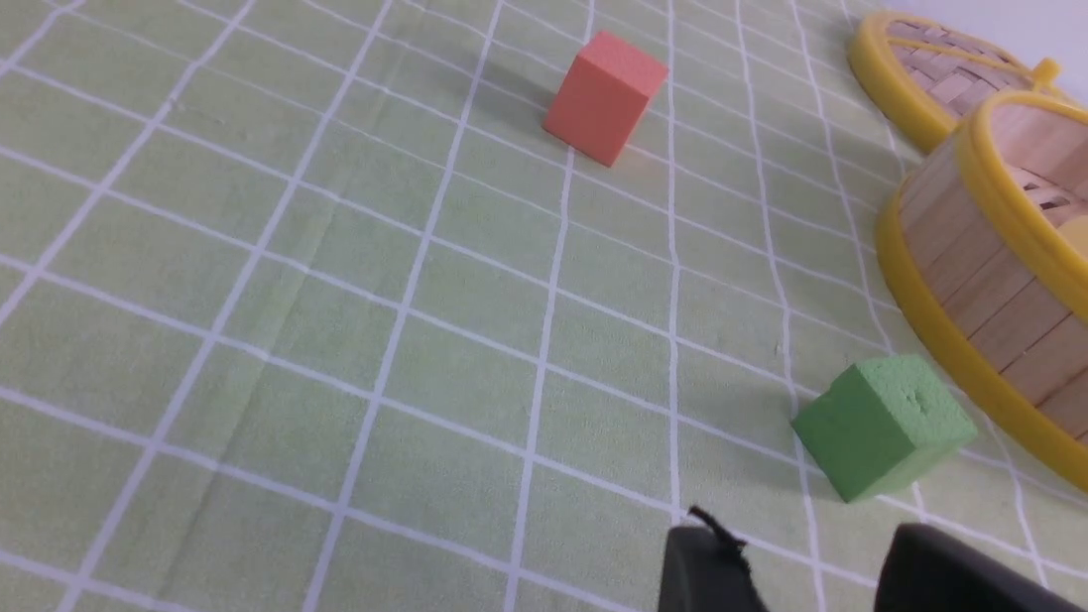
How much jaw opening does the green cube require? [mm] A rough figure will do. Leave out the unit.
49
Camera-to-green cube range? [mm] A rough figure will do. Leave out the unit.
296
